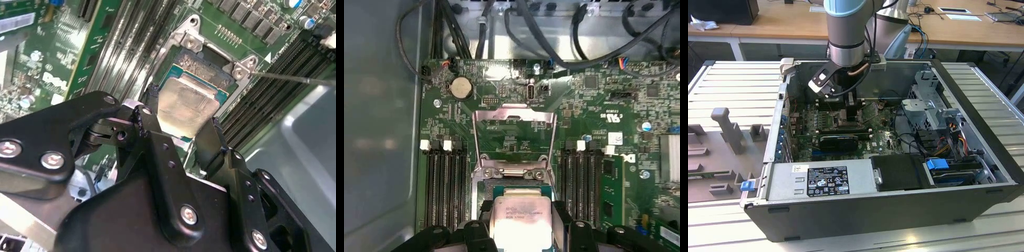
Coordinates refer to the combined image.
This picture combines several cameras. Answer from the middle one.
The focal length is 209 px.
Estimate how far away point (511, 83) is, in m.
0.199
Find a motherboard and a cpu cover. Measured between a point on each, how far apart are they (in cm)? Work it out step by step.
Motherboard: pixel (591, 105), depth ≈ 19.6 cm
Cpu cover: pixel (515, 111), depth ≈ 19.3 cm
Difference in the image plane ≈ 7.1 cm
Depth difference = 19.6 - 19.3 = 0.3 cm
Distance = √(difference in the image plane² + depth difference²) = √(7.1² + 0.3²) = 7.1 cm
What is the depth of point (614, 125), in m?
0.194
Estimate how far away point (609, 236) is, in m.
0.105
